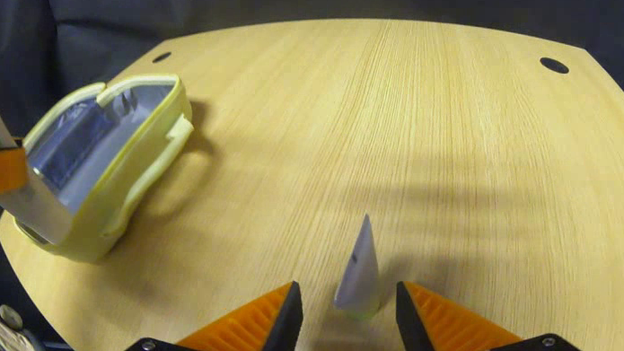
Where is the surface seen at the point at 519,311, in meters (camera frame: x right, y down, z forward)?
(0.145, 0.114, 0.147)

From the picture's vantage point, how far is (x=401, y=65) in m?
0.372

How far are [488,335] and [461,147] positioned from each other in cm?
22.1

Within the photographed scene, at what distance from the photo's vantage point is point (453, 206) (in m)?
0.218

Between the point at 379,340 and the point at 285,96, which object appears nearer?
the point at 379,340

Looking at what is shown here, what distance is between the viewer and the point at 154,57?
2.052ft

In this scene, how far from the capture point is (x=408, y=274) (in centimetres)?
18.9

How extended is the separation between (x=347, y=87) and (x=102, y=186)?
30.4cm

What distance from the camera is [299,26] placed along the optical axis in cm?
53.5

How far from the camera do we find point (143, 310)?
7.80 inches

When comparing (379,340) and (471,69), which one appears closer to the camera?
(379,340)

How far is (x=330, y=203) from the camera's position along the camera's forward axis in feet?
0.790

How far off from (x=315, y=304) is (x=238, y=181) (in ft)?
0.488

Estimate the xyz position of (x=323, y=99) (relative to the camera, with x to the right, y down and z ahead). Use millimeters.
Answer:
(13, -103, 337)

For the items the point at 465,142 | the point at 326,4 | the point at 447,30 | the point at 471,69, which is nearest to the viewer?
the point at 465,142

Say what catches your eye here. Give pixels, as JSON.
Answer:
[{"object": "table", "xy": [361, 271]}]

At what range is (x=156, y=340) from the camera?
0.247 ft

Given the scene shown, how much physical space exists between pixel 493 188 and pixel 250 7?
0.635 metres
